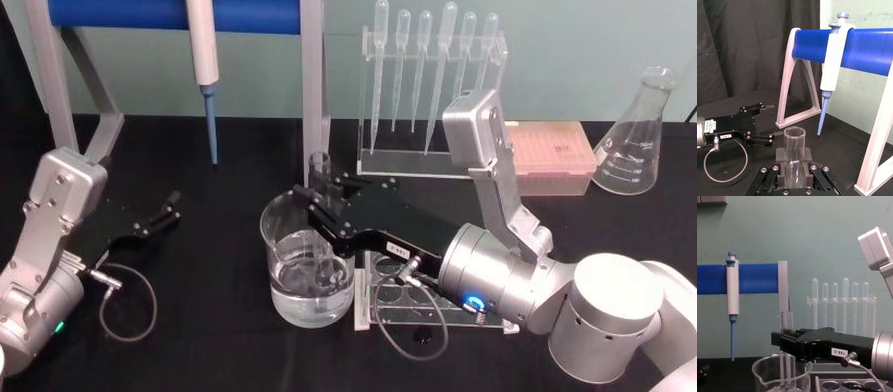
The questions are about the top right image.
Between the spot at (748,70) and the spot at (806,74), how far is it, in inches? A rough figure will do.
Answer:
14 inches
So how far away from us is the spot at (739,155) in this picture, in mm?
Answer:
412 millimetres
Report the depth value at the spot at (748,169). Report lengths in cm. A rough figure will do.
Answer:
37 centimetres
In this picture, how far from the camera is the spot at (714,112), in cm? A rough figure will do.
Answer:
63 centimetres
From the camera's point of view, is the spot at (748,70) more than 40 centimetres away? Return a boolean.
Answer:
True
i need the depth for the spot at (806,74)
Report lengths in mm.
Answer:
522 millimetres
